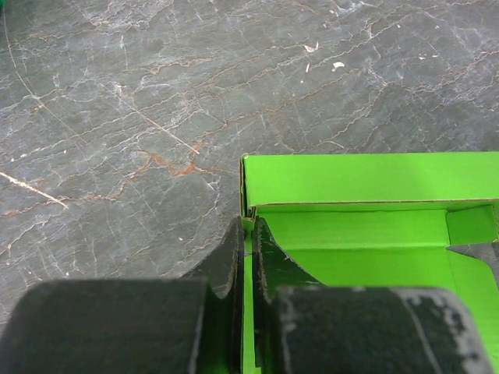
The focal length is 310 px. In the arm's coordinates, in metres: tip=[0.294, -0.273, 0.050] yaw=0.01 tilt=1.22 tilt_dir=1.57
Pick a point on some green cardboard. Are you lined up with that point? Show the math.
Green cardboard: at (362, 220)
Where the gripper would land if it went straight down: (249, 227)
Error right in the picture ≈ 0.067 m
Error up in the picture ≈ 0.010 m
Picture right, in the arm's axes = (cos(yaw), sin(yaw)) = (cos(0.01), sin(0.01)) = (1.000, 0.010)
Picture up, in the arm's axes = (-sin(yaw), cos(yaw)) = (-0.010, 1.000)
Move = error right × picture right + error up × picture up = 0.067 × (1.000, 0.010) + 0.010 × (-0.010, 1.000) = (0.067, 0.011) m
Goal = tip + move = (0.294, -0.273) + (0.067, 0.011) = (0.361, -0.262) m
Distance to move = √(0.067² + 0.011²) = 0.068 m
Lined up (within 0.02 m)? 0.068 ≥ 0.02, so no
